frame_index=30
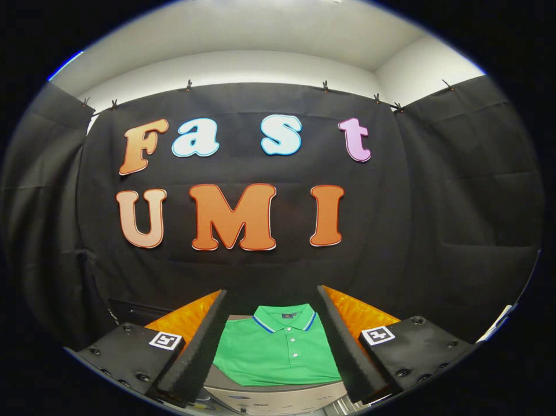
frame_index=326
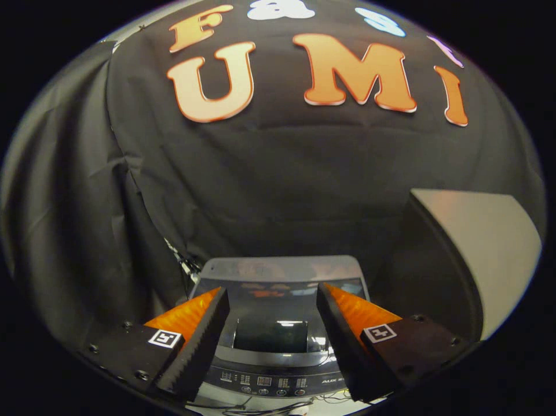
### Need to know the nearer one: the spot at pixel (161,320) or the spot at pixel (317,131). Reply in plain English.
Checking the spot at pixel (161,320) against the spot at pixel (317,131), the one with less depth is the spot at pixel (161,320).

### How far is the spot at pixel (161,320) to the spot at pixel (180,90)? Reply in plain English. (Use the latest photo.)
distance from the spot at pixel (161,320) to the spot at pixel (180,90) is roughly 655 mm

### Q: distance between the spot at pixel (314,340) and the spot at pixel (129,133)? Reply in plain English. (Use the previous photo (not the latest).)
distance from the spot at pixel (314,340) to the spot at pixel (129,133) is roughly 1263 mm

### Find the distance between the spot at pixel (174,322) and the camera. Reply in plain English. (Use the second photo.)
The distance from the camera to the spot at pixel (174,322) is 78 mm.

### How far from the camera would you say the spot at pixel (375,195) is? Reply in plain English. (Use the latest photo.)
As far as I can tell, the spot at pixel (375,195) is 547 mm from the camera.

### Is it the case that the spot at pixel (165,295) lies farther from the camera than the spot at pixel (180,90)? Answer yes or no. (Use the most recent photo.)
Yes.

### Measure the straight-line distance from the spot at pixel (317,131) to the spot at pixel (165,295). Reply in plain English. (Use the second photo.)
The spot at pixel (317,131) and the spot at pixel (165,295) sit about 1073 mm from each other.

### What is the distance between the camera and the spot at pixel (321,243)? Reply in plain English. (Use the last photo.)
The camera sees the spot at pixel (321,243) at a depth of 695 mm.

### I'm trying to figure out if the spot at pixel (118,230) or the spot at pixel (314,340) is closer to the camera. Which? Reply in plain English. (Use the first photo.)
Of the spot at pixel (118,230) and the spot at pixel (314,340), the shallower in depth is the spot at pixel (314,340).

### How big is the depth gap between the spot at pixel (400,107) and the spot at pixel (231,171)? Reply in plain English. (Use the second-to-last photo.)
The spot at pixel (400,107) is farther from the camera than the spot at pixel (231,171) by 111 mm.

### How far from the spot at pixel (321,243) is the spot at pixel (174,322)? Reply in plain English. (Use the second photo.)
A string stretched from the spot at pixel (174,322) to the spot at pixel (321,243) would measure 664 mm.

